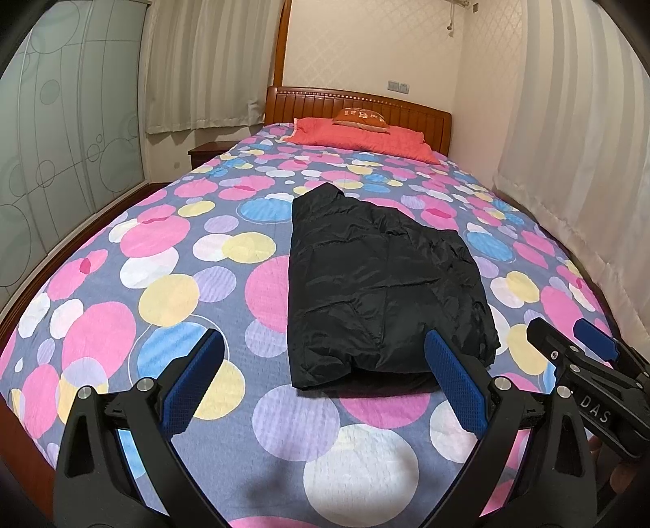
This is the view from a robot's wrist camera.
**Question:** How far is the surface at column 144, row 94 from me, looking through this camera? Answer in a sentence.
**Answer:** The z-distance from the camera to the surface at column 144, row 94 is 143.0 centimetres.

**Question:** What depth would a depth sensor at the camera report for the surface at column 540, row 275? Answer in a sentence.
**Answer:** By my estimate, the surface at column 540, row 275 is 47.3 centimetres from the camera.

**Question:** State how much farther from the camera the surface at column 135, row 182 is than the surface at column 497, row 359. Answer in a sentence.
**Answer:** Compared with the surface at column 497, row 359, the surface at column 135, row 182 is farther from the lens by 152.3 centimetres.

**Question:** Is it the case that the surface at column 283, row 334 lies farther from the camera than the surface at column 441, row 183?
**Answer:** No.

